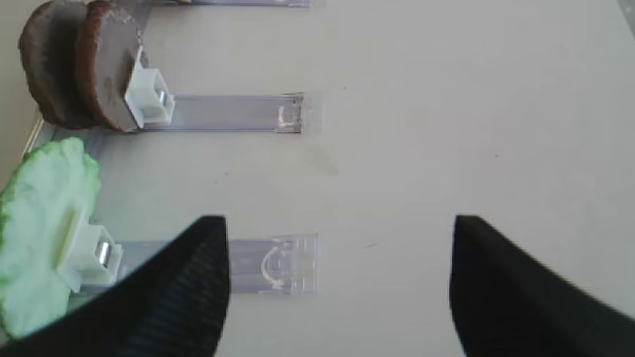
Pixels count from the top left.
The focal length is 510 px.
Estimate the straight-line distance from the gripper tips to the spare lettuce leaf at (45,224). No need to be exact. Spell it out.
Eighteen centimetres.
